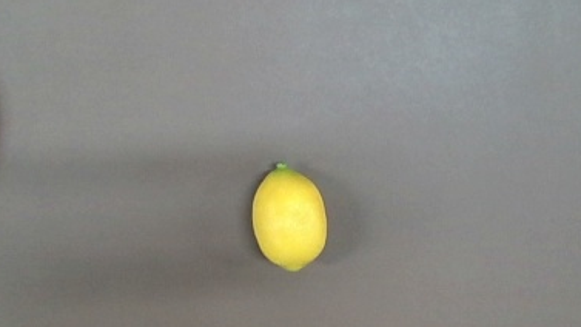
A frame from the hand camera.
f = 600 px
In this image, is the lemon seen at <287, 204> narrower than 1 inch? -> No
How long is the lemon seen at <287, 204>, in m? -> 0.086
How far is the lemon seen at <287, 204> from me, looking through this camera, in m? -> 0.489
